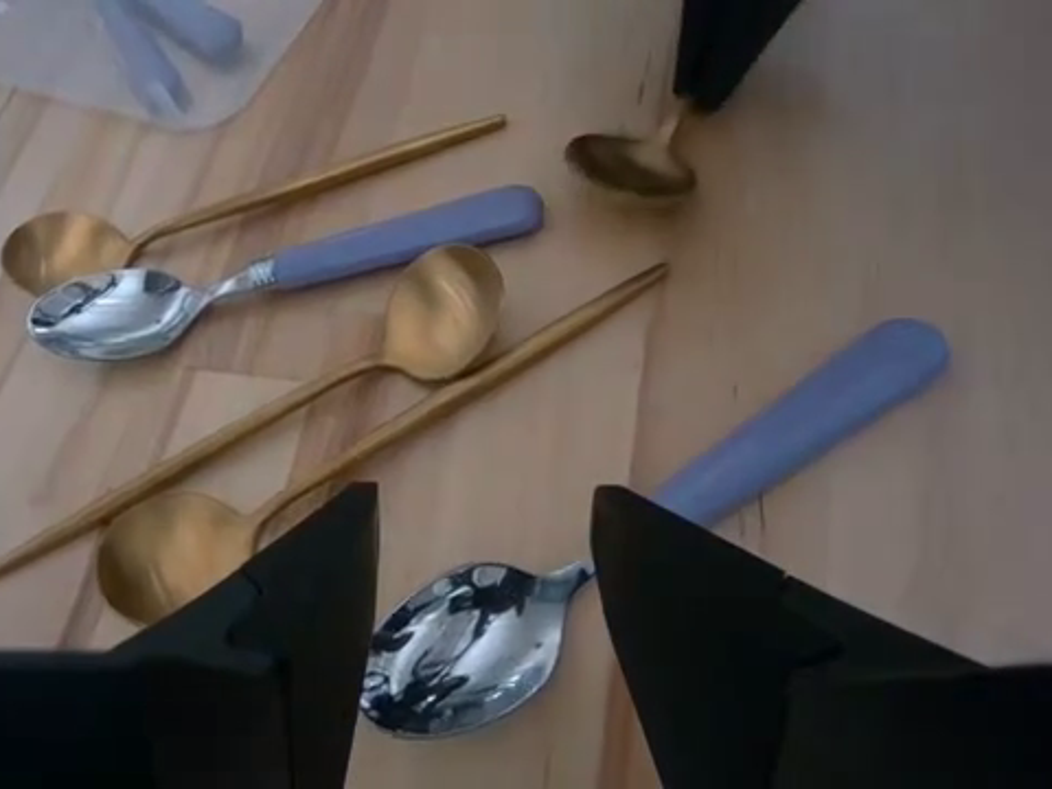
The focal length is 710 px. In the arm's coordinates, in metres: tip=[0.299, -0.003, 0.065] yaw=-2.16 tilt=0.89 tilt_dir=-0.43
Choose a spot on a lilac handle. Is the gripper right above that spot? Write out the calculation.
Lilac handle: at (805, 424)
Where the gripper would land: (530, 621)
Gap right in the picture ≈ 0.072 m
Gap up in the picture ≈ 0.046 m
Picture right, in the arm's axes = (cos(yaw), sin(yaw)) = (cos(-2.16), sin(-2.16)) = (-0.556, -0.831)
Picture up, in the arm's axes = (-sin(yaw), cos(yaw)) = (0.831, -0.556)
Move = gap right × picture right + gap up × picture up = 0.072 × (-0.556, -0.831) + 0.046 × (0.831, -0.556) = (-0.002, -0.085) m
Goal = tip + move = (0.299, -0.003) + (-0.002, -0.085) = (0.297, -0.088) m
Distance to move = √((-0.002)² + (-0.085)²) = 0.085 m
Lined up (within 0.02 m)? 0.085 ≥ 0.02, so no
